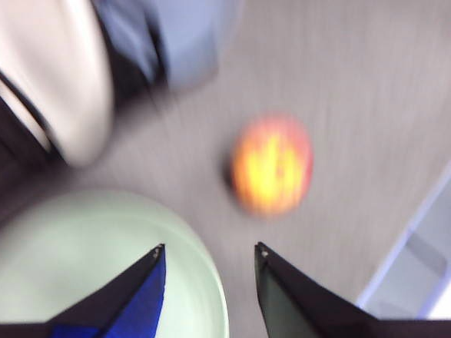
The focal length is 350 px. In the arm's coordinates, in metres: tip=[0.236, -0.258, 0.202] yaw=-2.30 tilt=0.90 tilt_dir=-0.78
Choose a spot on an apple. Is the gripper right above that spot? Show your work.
Apple: pixel (272, 164)
Where the gripper would land: (197, 333)
Gap right in the picture ≈ 0.065 m
Gap up in the picture ≈ 0.134 m
Picture right, in the arm's axes = (cos(yaw), sin(yaw)) = (cos(-2.30), sin(-2.30)) = (-0.666, -0.746)
Picture up, in the arm's axes = (-sin(yaw), cos(yaw)) = (0.746, -0.666)
Move = gap right · picture right + gap up · picture up = 0.065 · (-0.666, -0.746) + 0.134 · (0.746, -0.666) = (0.057, -0.138) m
Target = tip + move = (0.236, -0.258) + (0.057, -0.138) = (0.293, -0.396) m
Length of the move = √(0.057² + (-0.138)²) = 0.149 m
Lined up (within 0.02 m)? 0.149 ≥ 0.02, so no
